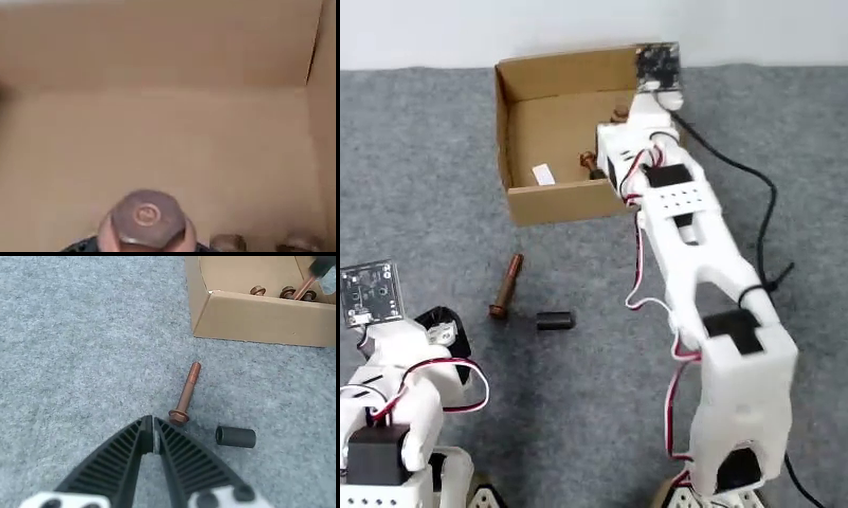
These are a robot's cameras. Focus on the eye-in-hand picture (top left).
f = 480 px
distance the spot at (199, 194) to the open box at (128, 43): 3.3 in.
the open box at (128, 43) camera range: 9.8 in.
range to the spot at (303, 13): 9.1 in.
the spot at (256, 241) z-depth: 8.6 in.
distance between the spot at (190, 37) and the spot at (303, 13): 2.1 in.
